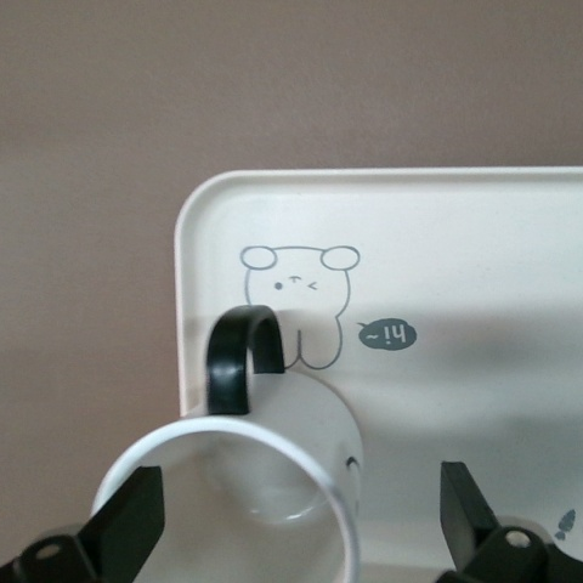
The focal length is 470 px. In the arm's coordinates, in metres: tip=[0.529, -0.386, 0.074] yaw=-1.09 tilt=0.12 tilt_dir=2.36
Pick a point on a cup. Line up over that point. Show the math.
Cup: pixel (260, 496)
Where the gripper would land: (327, 409)
Gap right in the picture: about -0.038 m
Gap up in the picture: about -0.050 m
Picture right, in the arm's axes = (cos(yaw), sin(yaw)) = (cos(-1.09), sin(-1.09)) = (0.462, -0.887)
Picture up, in the arm's axes = (-sin(yaw), cos(yaw)) = (0.887, 0.462)
Move = gap right * picture right + gap up * picture up = -0.038 * (0.462, -0.887) + (-0.050) * (0.887, 0.462) = (-0.062, 0.011) m
Target = tip + move = (0.529, -0.386) + (-0.062, 0.011) = (0.467, -0.375) m
Length of the move = sqrt((-0.062)^2 + 0.011^2) = 0.063 m
Lined up before moving (within 0.02 m)? 0.063 >= 0.02, so no
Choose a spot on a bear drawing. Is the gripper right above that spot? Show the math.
Bear drawing: pixel (300, 298)
Where the gripper would land: (327, 409)
Gap right in the picture: about -0.015 m
Gap up in the picture: about 0.052 m
Picture right, in the arm's axes = (cos(yaw), sin(yaw)) = (cos(-1.09), sin(-1.09)) = (0.462, -0.887)
Picture up, in the arm's axes = (-sin(yaw), cos(yaw)) = (0.887, 0.462)
Move = gap right * picture right + gap up * picture up = -0.015 * (0.462, -0.887) + 0.052 * (0.887, 0.462) = (0.039, 0.037) m
Target = tip + move = (0.529, -0.386) + (0.039, 0.037) = (0.568, -0.349) m
Length of the move = sqrt(0.039^2 + 0.037^2) = 0.054 m
Lined up (within 0.02 m)? 0.054 >= 0.02, so no
